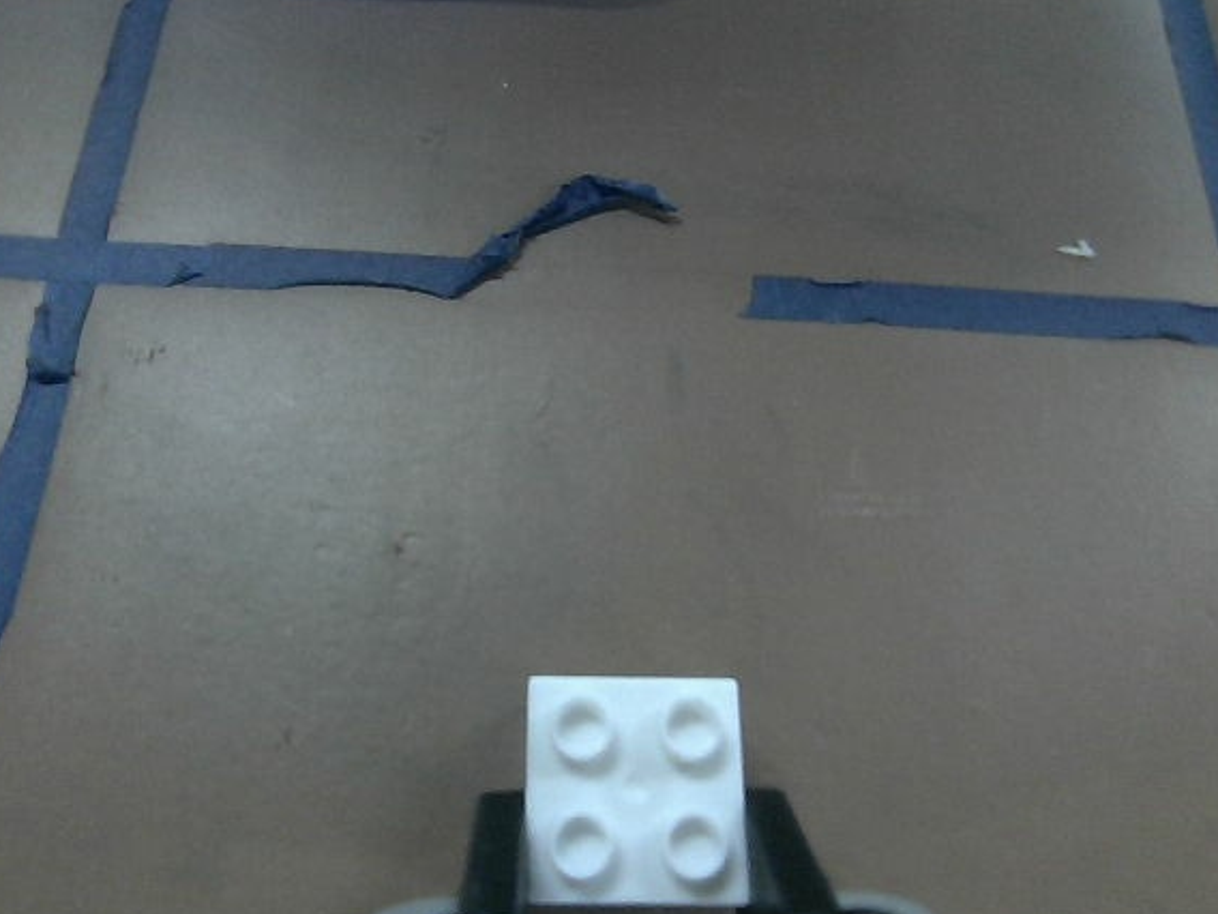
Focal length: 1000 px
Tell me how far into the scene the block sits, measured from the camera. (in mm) About 150 mm
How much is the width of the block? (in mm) About 32 mm
